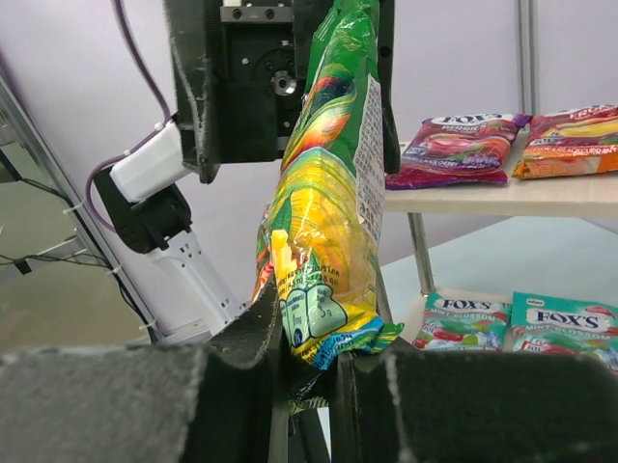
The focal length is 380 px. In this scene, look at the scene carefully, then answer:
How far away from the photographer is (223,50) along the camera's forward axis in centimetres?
23.7

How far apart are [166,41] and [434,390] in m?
0.83

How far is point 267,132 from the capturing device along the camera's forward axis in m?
0.25

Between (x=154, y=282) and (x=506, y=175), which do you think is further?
(x=154, y=282)

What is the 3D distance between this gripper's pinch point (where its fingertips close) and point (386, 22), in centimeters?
15.4

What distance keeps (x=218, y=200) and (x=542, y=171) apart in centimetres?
64.4

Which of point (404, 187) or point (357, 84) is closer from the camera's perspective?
point (357, 84)

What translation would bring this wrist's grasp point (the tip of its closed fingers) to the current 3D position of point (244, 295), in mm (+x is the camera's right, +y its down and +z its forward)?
(-170, 138, 793)

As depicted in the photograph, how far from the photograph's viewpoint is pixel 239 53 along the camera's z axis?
0.787 ft

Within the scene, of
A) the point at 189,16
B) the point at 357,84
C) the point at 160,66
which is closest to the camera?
the point at 357,84

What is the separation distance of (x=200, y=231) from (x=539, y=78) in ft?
2.74

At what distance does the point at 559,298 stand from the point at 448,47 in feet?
1.82

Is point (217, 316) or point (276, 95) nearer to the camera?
point (276, 95)

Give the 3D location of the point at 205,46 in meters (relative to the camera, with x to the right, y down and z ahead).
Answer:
(-0.061, -0.106, 0.212)

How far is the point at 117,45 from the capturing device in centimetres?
69.6

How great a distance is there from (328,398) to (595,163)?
0.35 meters

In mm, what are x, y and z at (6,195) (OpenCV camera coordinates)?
(-604, -76, 735)

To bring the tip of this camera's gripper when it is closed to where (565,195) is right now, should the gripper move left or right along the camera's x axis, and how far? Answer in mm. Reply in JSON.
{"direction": "right", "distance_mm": 220}

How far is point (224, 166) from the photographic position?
809mm

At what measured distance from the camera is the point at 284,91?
249mm

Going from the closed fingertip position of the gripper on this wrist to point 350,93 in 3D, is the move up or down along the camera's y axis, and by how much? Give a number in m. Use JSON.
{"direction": "up", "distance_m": 0.061}

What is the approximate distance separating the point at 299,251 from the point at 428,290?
0.63 m

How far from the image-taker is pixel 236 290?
3.062 feet

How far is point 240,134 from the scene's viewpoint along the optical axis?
0.25 metres

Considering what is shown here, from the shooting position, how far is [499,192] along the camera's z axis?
0.36m

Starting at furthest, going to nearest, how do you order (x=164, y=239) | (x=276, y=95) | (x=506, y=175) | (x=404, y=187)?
1. (x=164, y=239)
2. (x=404, y=187)
3. (x=506, y=175)
4. (x=276, y=95)

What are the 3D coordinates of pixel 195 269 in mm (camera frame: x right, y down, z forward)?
(-173, 53, 556)
